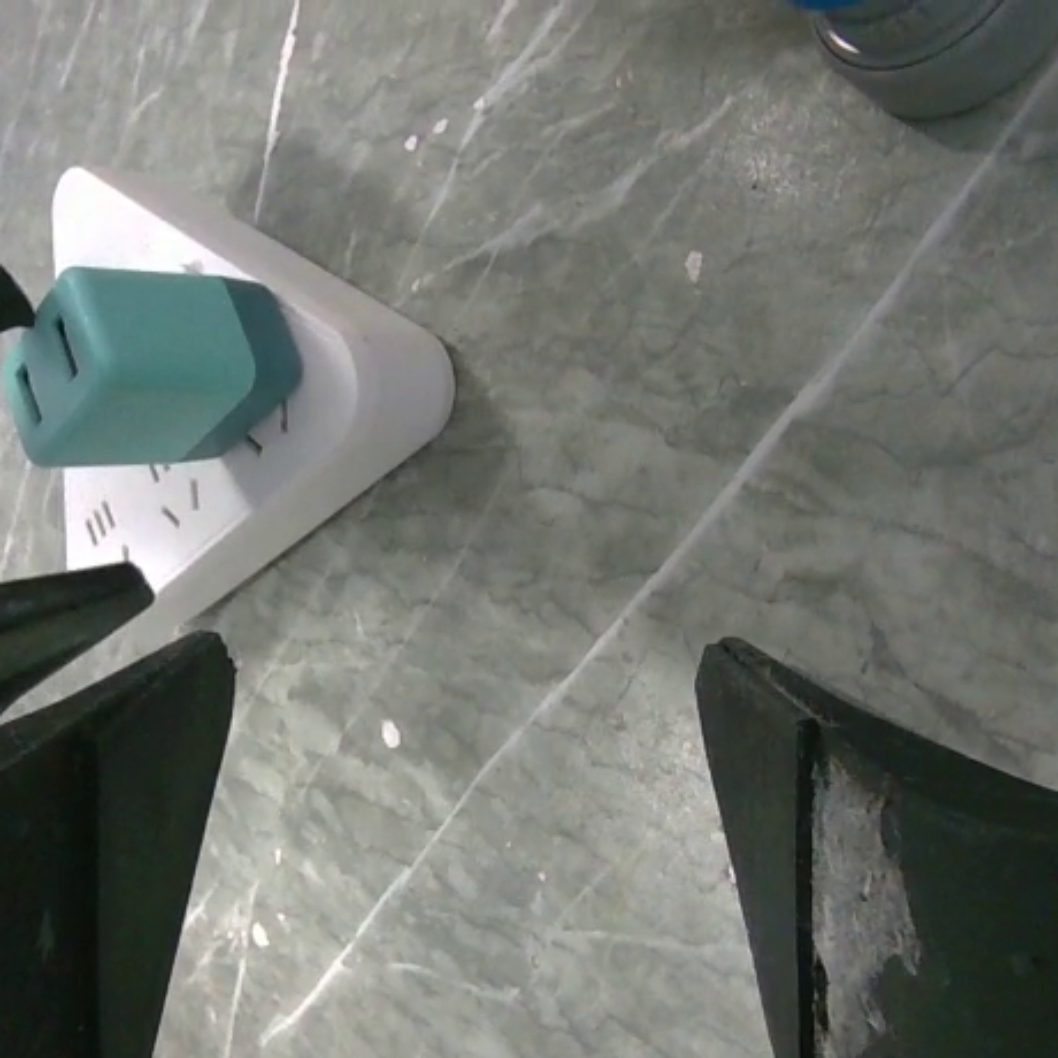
Input: Is the width of the teal plug above 0.04 metres? True or false?
Output: True
Input: How far apart, point to point, are the teal plug at column 141, row 366 and the white three-cornered socket at column 201, row 523 (m)?
Output: 0.069 metres
Input: Identify the one closer to the camera: the white three-cornered socket or the teal plug.
Output: The teal plug
